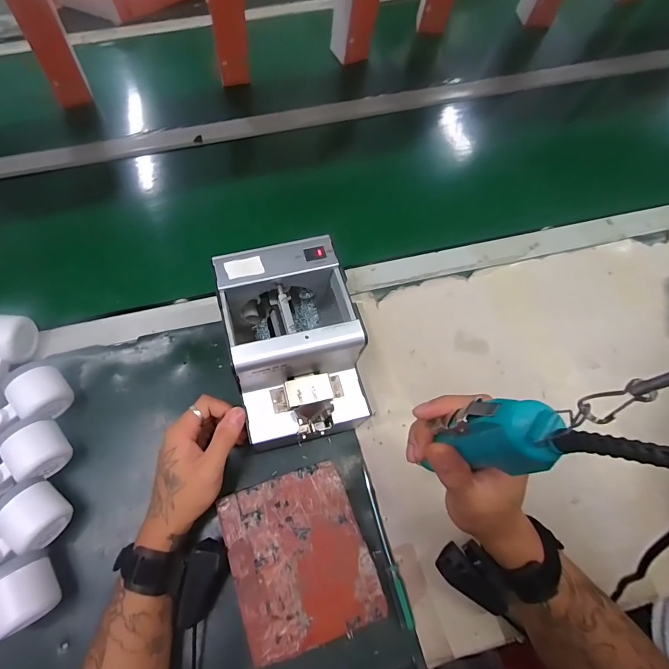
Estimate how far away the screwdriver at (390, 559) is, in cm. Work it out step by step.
Opposite edges: (364, 465), (410, 631)
Real size across the view ≈ 18.1 cm
Apparent size = √((410 − 364)² + (631 − 465)²) = 172 px
Focal length ≈ 380 px
Distance from the camera = focal length × real size / apparent size = 380 × 18.1 / 172 = 40.0 cm
